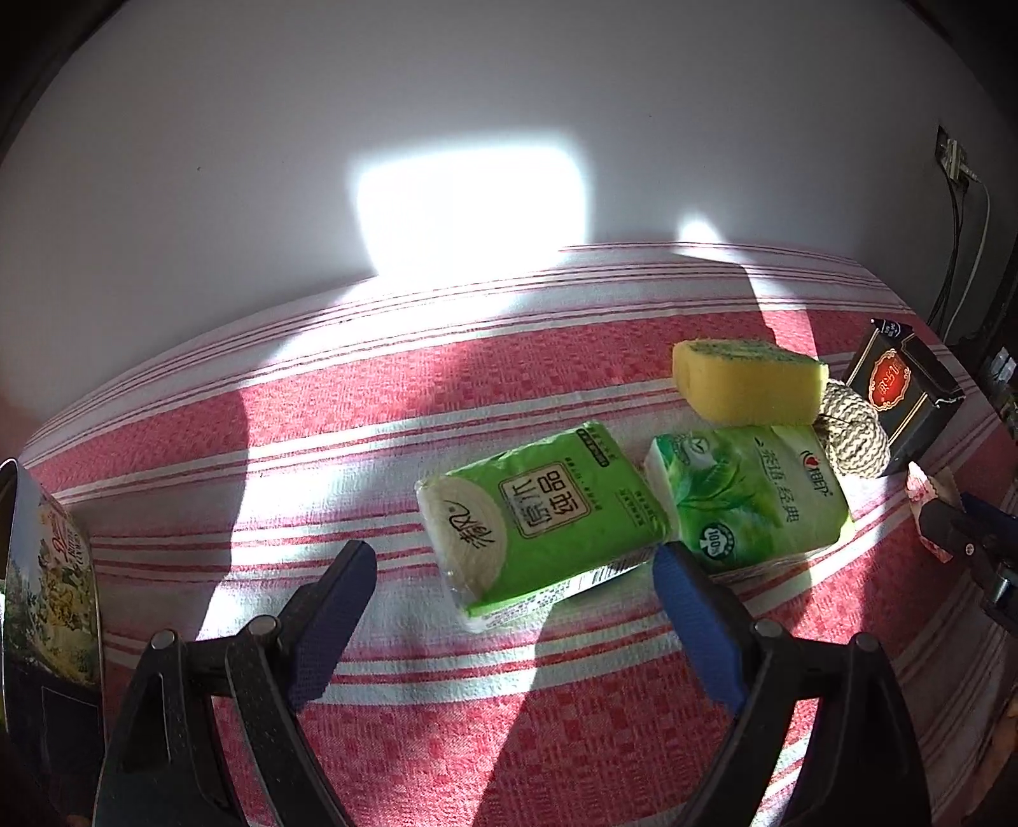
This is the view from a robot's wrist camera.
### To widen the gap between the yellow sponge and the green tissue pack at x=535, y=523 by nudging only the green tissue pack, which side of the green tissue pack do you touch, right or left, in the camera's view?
right

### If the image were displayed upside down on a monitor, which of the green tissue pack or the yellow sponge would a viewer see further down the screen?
the yellow sponge

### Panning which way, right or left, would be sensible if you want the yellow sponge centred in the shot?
right

